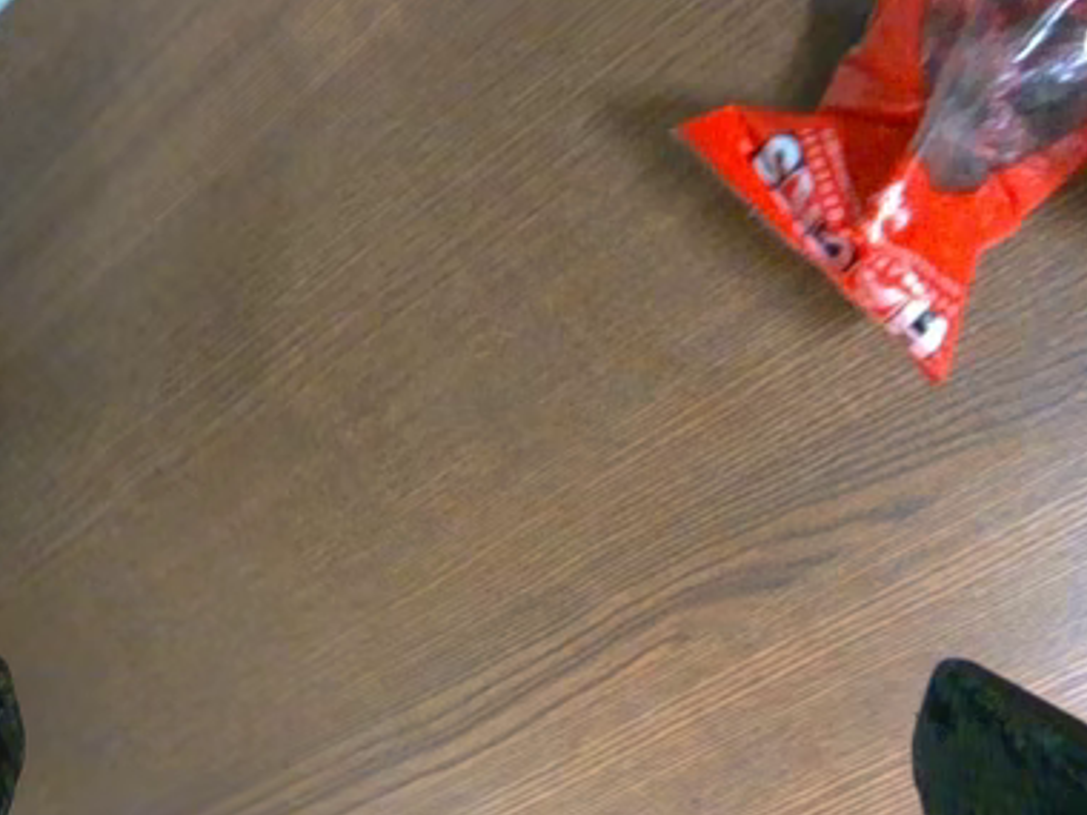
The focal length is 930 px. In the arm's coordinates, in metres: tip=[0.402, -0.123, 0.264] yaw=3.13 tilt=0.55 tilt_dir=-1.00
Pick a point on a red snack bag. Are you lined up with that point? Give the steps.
Red snack bag: pixel (1016, 67)
Spot straight below the gripper: (697, 477)
Gap right in the picture ≈ 0.100 m
Gap up in the picture ≈ 0.134 m
Picture right, in the arm's axes = (cos(yaw), sin(yaw)) = (cos(3.13), sin(3.13)) = (-1.000, 0.012)
Picture up, in the arm's axes = (-sin(yaw), cos(yaw)) = (-0.012, -1.000)
Move = gap right * picture right + gap up * picture up = 0.100 * (-1.000, 0.012) + 0.134 * (-0.012, -1.000) = (-0.102, -0.133) m
Target = tip + move = (0.402, -0.123) + (-0.102, -0.133) = (0.300, -0.256) m
Length of the move = sqrt((-0.102)^2 + (-0.133)^2) = 0.168 m
Lined up (within 0.02 m)? 0.168 >= 0.02, so no
